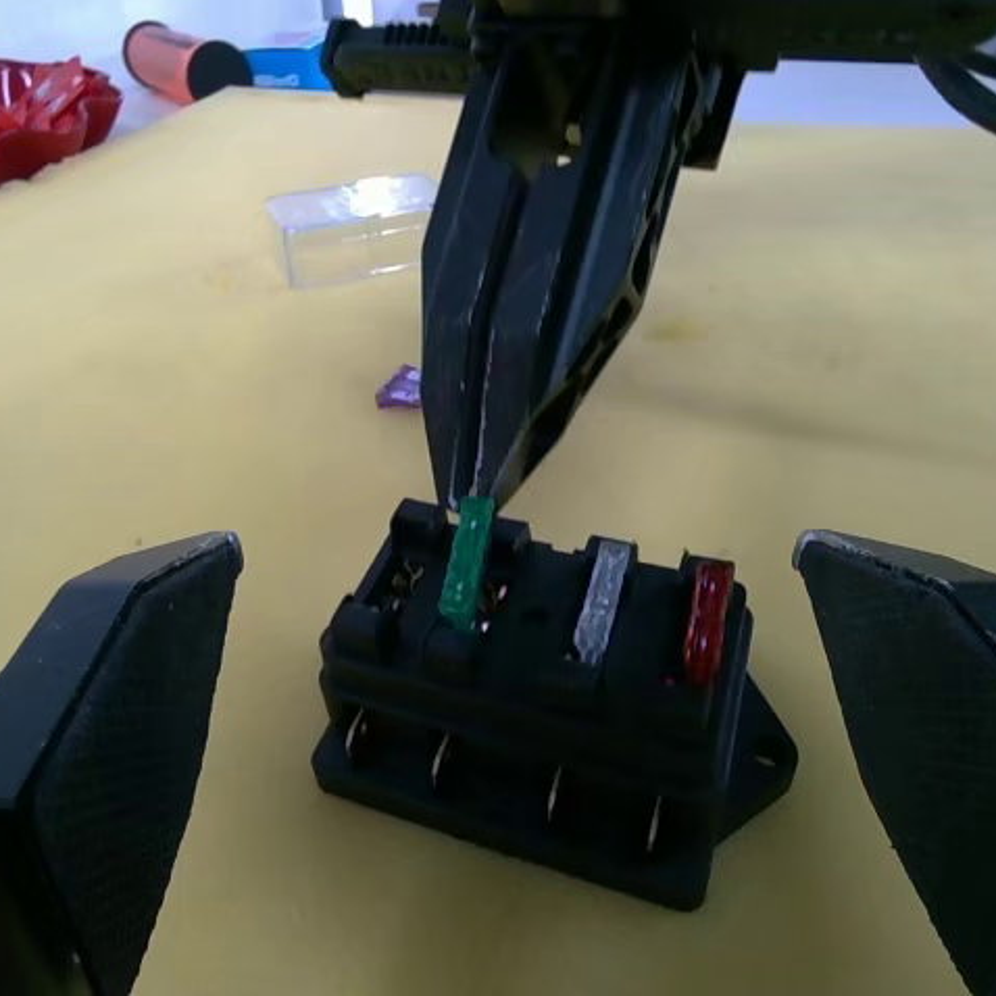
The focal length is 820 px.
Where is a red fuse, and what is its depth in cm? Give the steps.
Pixel: (707, 617)
Edges: (696, 685), (717, 561)
Size in the image = √((717 - 696)² + (685 - 561)²) = 126 px
Actual size ≈ 1.9 cm
Depth = focal length × actual size / size in the image = 820 × 1.9 / 126 = 12.4 cm
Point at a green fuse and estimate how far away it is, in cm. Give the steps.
Pixel: (467, 565)
Edges: (455, 626), (477, 497)
Size in the image = √((477 - 455)² + (626 - 497)²) = 131 px
Actual size ≈ 2.0 cm
Depth = focal length × actual size / size in the image = 820 × 2.0 / 131 = 12.5 cm
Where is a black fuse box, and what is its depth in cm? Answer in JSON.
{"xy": [542, 701], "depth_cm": 11.8}
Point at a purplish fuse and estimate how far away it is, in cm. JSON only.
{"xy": [399, 386], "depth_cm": 23.2}
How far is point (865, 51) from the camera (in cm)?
11.4
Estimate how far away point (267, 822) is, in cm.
13.5
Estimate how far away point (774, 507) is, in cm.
18.7
